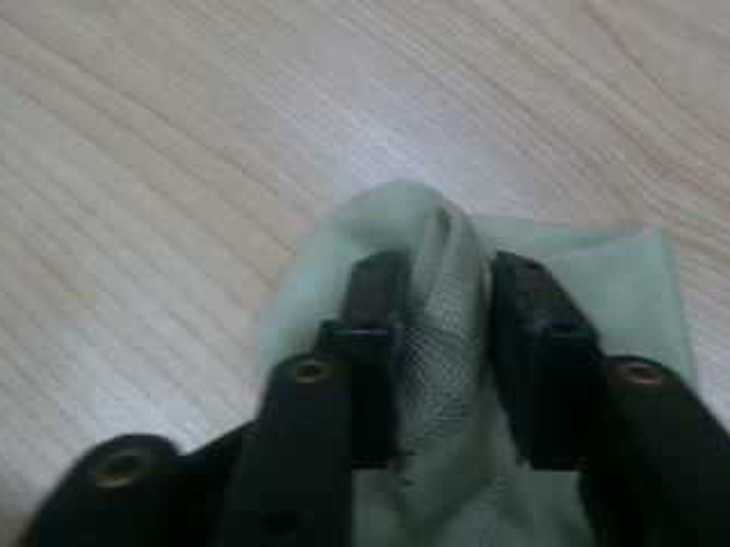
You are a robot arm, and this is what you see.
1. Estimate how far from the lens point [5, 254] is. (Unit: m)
It's roughly 0.127 meters from the lens.
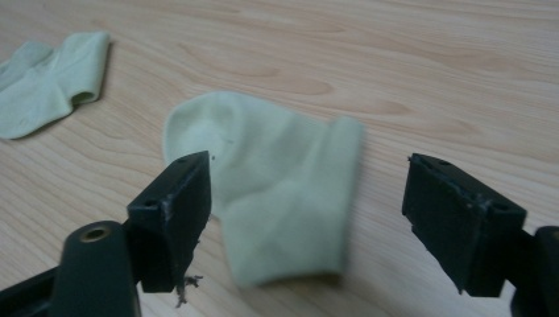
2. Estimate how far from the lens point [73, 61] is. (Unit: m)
It's roughly 0.235 meters from the lens.
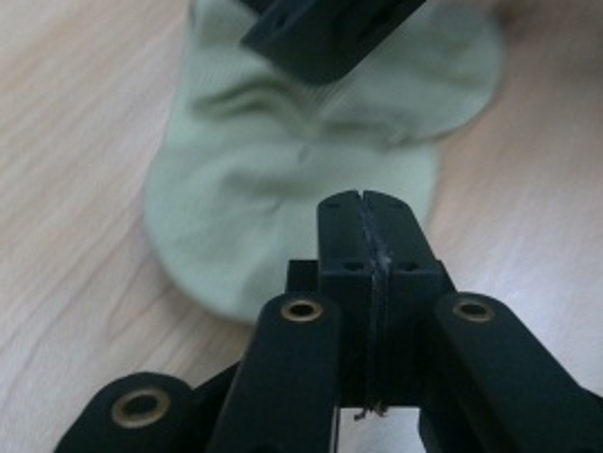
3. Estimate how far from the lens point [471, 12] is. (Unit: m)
It's roughly 0.179 meters from the lens.
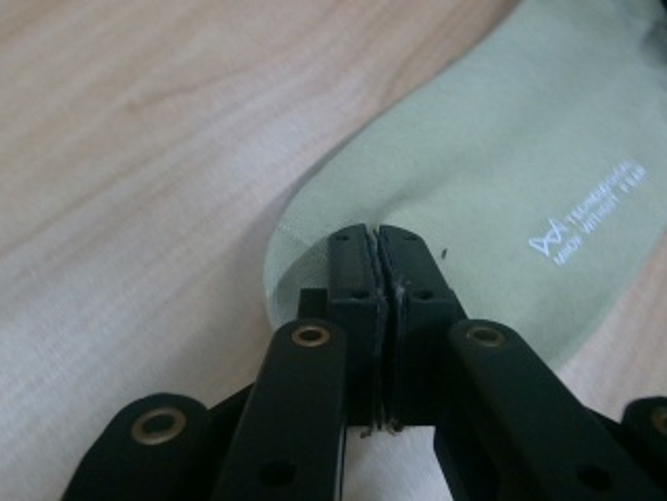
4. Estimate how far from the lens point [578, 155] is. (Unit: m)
It's roughly 0.124 meters from the lens.
